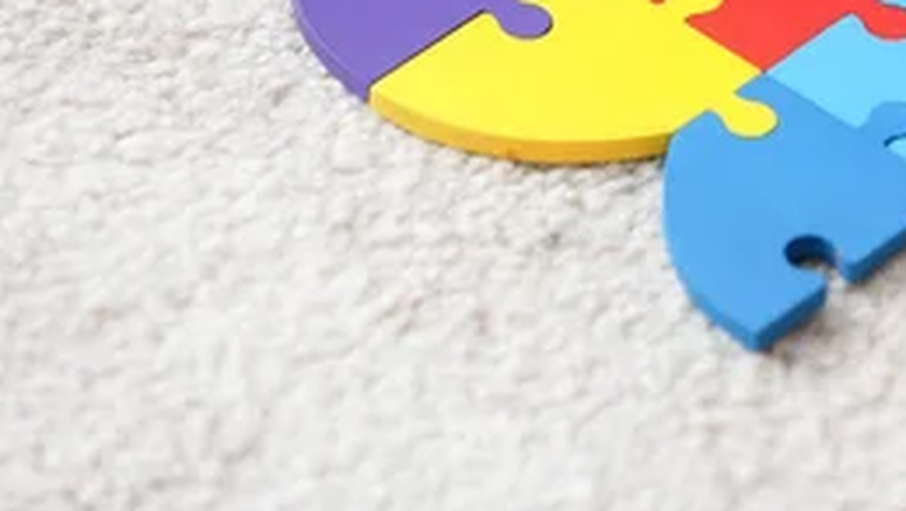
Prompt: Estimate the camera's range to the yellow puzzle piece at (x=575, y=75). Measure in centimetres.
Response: 104.2 centimetres.

